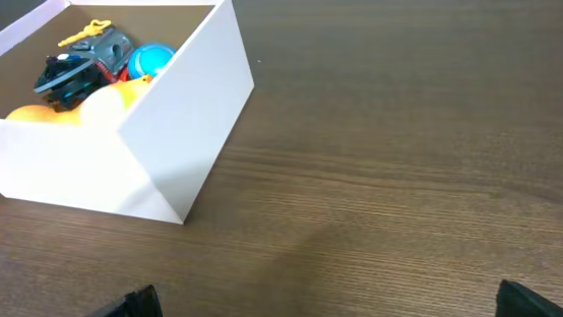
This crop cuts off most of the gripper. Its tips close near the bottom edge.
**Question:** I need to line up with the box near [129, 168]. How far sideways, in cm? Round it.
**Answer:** Left by 13cm.

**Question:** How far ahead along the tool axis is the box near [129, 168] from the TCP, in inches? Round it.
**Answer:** 5in.

